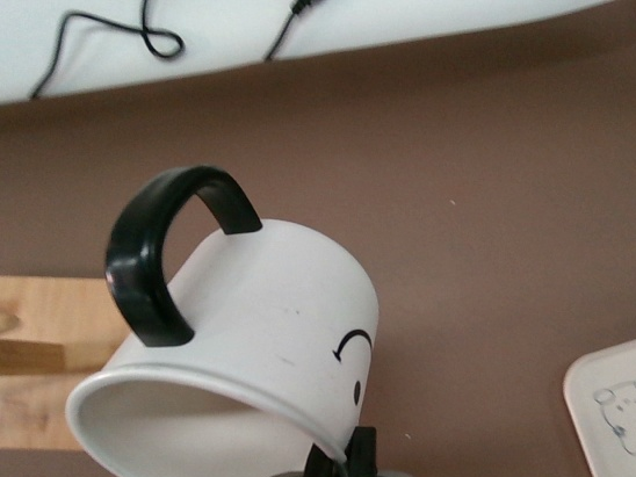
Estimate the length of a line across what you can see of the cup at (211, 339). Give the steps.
Actual size ≈ 7.9 cm
Edge pixels: (124, 317), (365, 380)
Size in pixels = √((365 − 124)² + (380 − 317)²) = 249 px
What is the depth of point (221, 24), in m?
0.512
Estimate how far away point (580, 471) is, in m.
0.405
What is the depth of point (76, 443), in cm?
40.5
